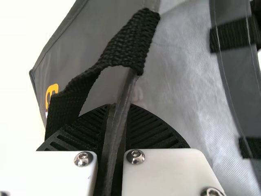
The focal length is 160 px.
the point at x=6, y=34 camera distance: 396 mm
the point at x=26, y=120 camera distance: 380 mm
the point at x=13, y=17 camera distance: 414 mm
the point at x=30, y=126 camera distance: 383 mm
